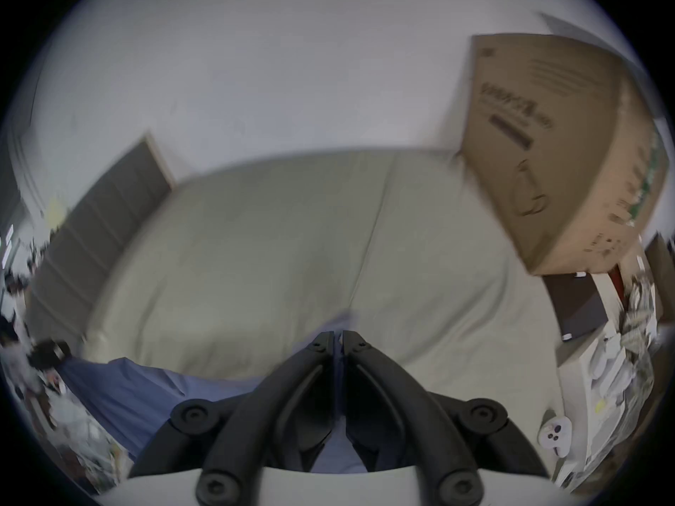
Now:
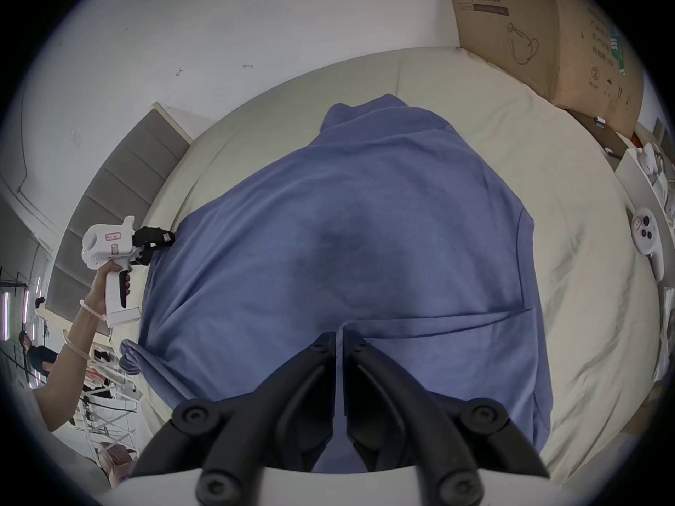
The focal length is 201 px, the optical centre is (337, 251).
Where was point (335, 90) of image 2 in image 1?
[309, 225]
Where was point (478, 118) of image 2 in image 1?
[427, 332]
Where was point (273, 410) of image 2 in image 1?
on the gripper
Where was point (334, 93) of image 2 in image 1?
[307, 232]
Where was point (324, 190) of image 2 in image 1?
hidden
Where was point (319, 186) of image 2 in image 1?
hidden
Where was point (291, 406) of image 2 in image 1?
on the gripper
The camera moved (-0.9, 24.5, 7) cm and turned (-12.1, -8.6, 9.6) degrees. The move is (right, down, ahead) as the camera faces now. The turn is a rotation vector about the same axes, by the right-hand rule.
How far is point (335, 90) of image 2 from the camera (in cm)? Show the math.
Same point in image 1: (309, 225)
Lens distortion: too large to triangulate
Depth ≈ 40.0 cm
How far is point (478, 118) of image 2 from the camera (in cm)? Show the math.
Same point in image 1: (427, 332)
Lens distortion: too large to triangulate
Depth ≈ 21.2 cm
